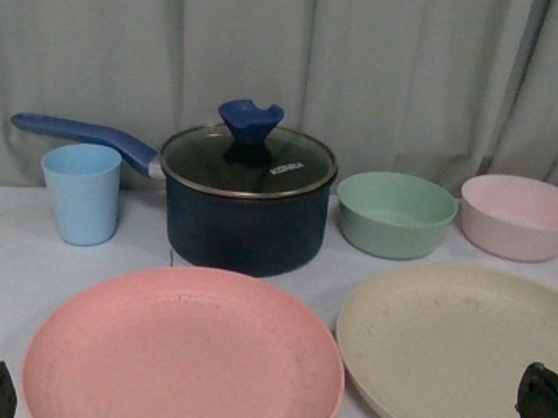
To line up with the pink plate at (x=181, y=382), the gripper must shift left.
In the photo, the beige plate at (x=440, y=340) is found to the right of the gripper.
Along the gripper's pointing direction, the beige plate at (x=440, y=340) lies ahead of the fingertips by 315 millimetres.
In the wrist view, the vertical jog that puts the tool tip in line with the pink plate at (x=181, y=382) is 257 millimetres down.
